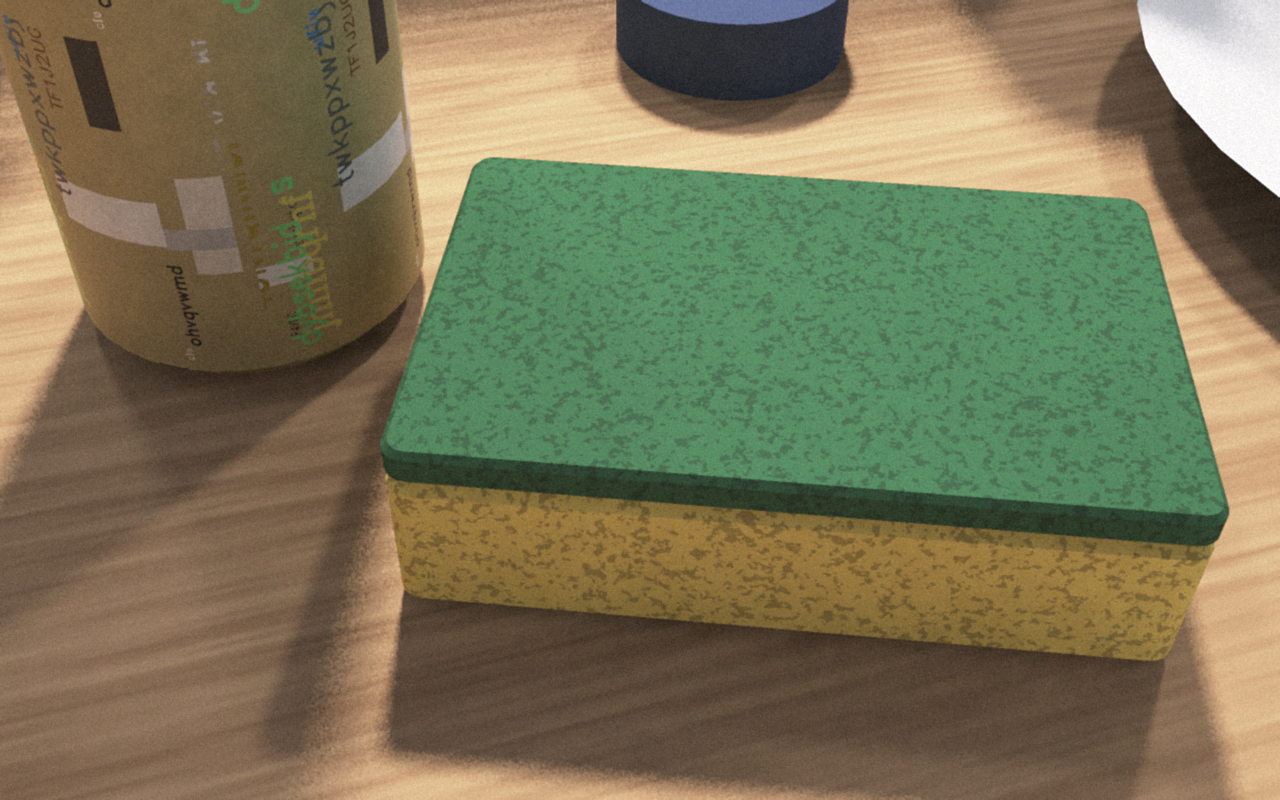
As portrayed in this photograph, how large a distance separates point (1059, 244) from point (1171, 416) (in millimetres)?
41

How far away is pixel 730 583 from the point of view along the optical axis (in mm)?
201

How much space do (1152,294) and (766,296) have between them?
60mm

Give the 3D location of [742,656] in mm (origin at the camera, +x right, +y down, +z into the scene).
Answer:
(15, 38, 206)

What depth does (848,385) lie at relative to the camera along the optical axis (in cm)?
20.2

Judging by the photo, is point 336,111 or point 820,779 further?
point 336,111

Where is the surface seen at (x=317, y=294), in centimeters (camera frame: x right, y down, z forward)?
(-5.4, -1.8, 23.7)

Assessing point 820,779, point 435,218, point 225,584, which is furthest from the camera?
point 435,218

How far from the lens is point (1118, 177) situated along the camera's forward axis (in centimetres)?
29.8

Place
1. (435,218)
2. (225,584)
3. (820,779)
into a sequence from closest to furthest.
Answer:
(820,779), (225,584), (435,218)

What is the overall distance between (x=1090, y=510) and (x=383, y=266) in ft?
0.414

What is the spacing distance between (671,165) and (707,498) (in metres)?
0.127

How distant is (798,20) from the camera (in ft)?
1.014

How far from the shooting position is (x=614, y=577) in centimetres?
20.3

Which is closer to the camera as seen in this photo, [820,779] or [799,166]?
[820,779]

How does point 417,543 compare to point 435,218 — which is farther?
point 435,218

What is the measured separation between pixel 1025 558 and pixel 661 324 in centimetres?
6.2

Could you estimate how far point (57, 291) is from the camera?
0.874 feet

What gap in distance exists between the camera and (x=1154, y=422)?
0.197 metres

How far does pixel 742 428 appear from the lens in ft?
0.640

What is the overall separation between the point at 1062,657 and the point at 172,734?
0.419ft

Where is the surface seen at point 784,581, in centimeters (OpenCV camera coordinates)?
(2.1, 2.6, 20.0)

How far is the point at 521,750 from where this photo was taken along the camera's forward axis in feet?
0.637
